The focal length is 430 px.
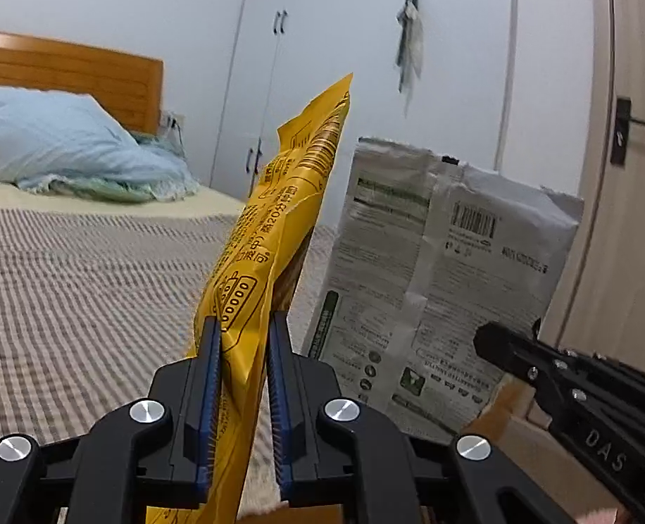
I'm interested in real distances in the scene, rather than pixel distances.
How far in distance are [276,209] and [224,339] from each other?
0.043m

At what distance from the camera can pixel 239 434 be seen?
105 mm

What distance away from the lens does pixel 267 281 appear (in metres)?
0.116

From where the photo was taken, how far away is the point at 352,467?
0.232ft

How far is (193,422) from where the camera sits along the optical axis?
7.6 centimetres

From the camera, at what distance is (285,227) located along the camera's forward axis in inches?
4.92

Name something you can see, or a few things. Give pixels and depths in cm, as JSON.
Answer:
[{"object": "yellow food wrapper", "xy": [290, 198], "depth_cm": 13.1}]

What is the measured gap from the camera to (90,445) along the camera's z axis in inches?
2.48

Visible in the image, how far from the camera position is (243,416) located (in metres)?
0.106

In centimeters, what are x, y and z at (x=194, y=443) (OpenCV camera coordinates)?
(-2.2, 3.4, 7.2)

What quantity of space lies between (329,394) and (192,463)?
0.033 meters

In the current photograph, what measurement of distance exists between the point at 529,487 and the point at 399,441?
26 mm

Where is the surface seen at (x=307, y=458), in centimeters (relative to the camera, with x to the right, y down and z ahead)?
(-0.2, 3.5, 7.3)

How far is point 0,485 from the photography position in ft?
0.160
